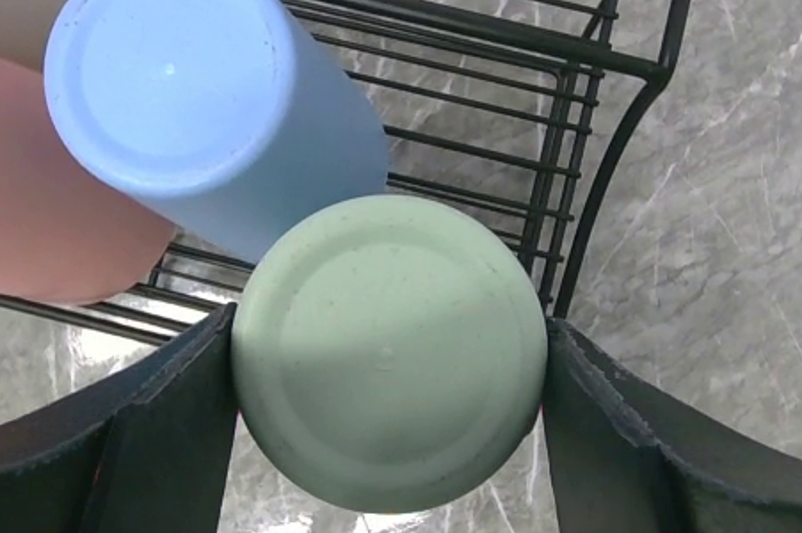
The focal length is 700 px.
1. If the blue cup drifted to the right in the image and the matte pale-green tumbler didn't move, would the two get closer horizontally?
yes
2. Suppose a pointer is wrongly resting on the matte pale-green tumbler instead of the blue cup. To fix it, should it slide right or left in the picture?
left
